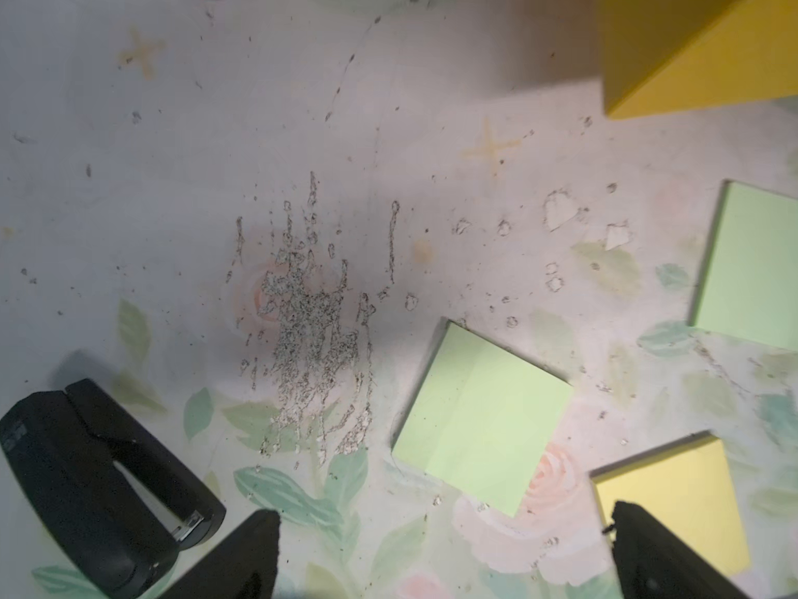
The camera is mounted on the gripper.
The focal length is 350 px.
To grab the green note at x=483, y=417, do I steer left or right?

right

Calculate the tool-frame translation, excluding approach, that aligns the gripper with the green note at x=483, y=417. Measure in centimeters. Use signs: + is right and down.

(2.1, 4.9)

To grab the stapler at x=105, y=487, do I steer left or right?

left

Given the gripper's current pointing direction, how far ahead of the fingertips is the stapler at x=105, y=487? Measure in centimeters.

5.1

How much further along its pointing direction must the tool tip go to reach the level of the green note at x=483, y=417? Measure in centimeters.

8.8

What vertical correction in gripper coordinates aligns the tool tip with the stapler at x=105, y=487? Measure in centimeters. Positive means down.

5.5

